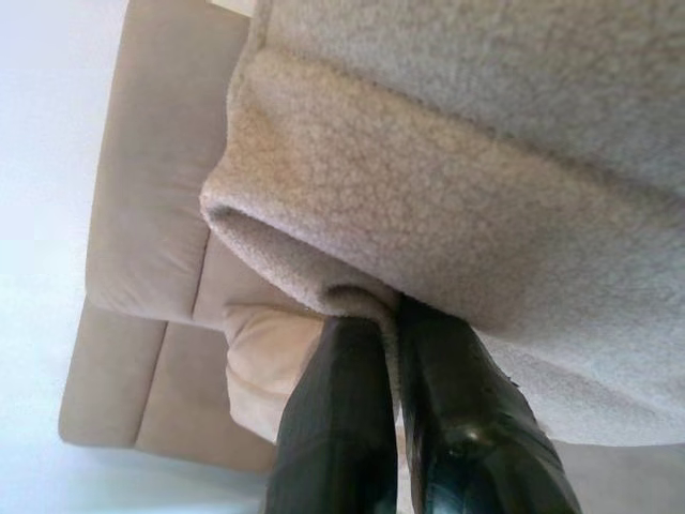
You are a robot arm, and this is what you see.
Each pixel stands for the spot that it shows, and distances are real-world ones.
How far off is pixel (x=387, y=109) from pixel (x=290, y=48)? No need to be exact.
~0.02 m
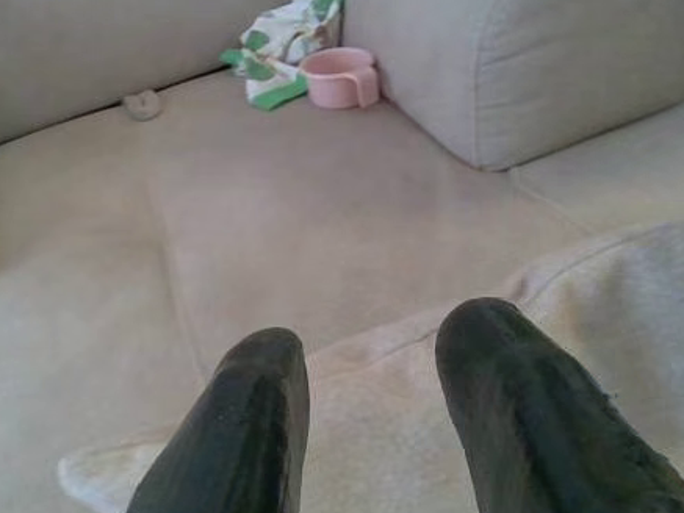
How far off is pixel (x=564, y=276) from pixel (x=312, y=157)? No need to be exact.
~0.41 m
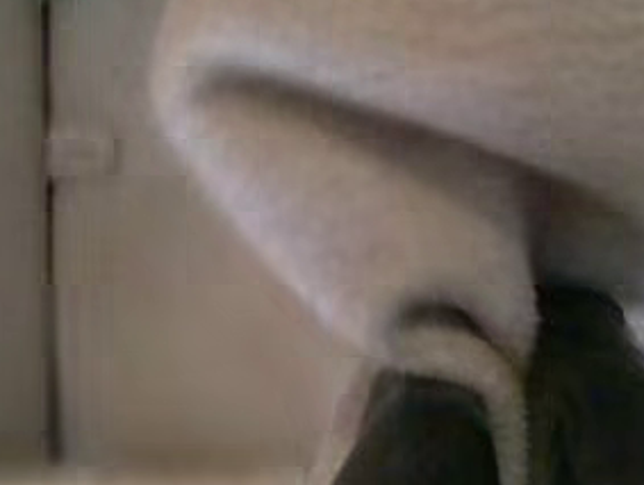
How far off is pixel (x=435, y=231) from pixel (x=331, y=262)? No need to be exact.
~0.01 m
